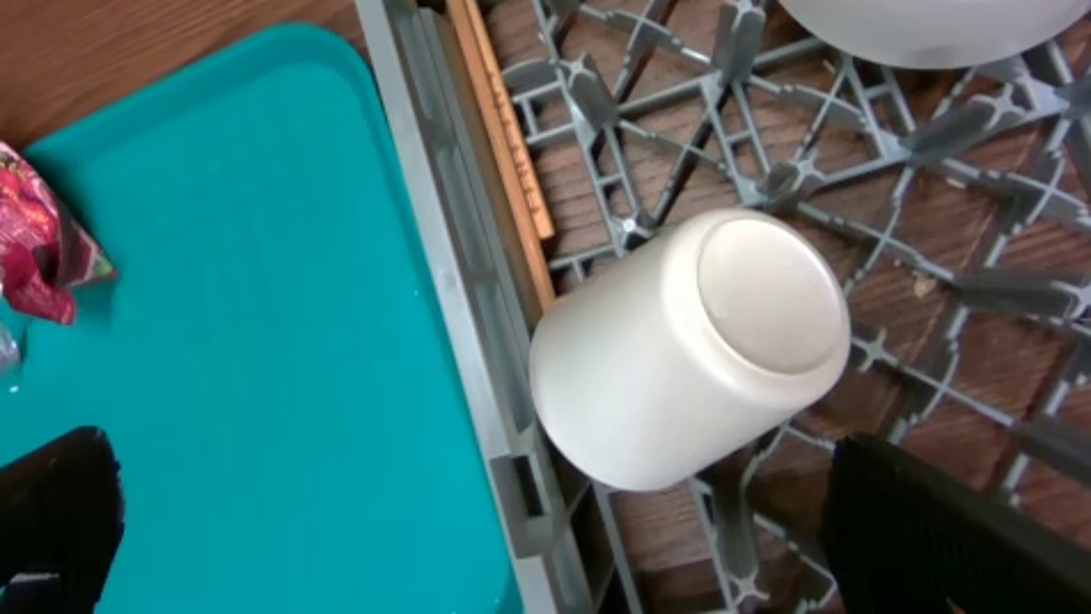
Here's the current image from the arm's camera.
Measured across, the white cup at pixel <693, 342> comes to 5.8 centimeters.
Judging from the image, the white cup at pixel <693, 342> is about 9.1 centimeters long.
